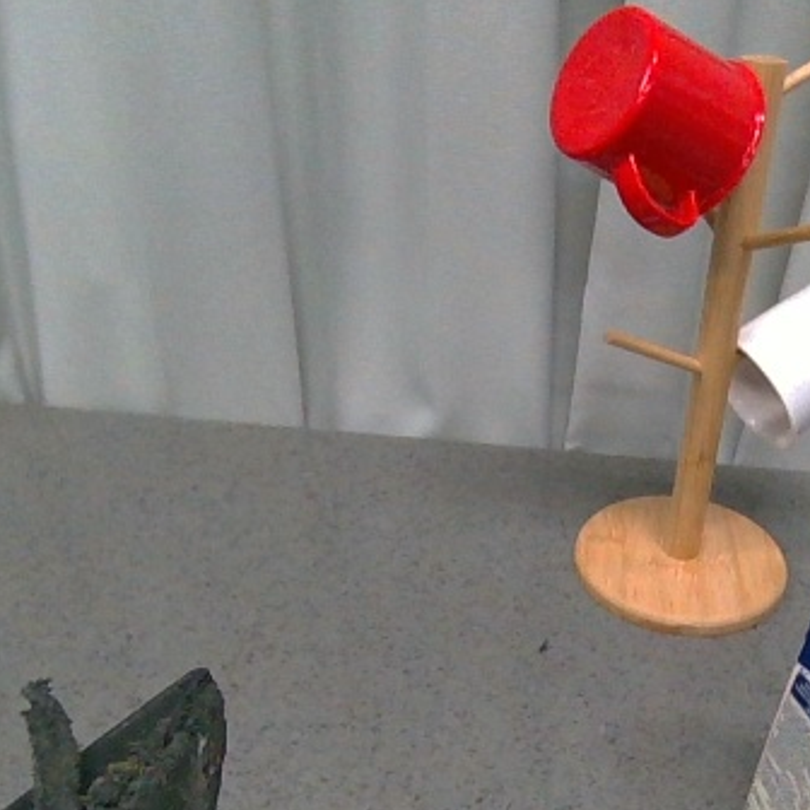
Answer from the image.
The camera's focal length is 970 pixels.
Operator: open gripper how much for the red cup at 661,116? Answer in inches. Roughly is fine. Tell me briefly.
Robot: The red cup at 661,116: about 4 in.
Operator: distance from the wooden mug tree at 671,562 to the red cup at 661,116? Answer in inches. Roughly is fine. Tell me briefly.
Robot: It comes to 11 in.
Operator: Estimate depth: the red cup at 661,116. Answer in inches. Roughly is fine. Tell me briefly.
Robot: Close to 16 in.
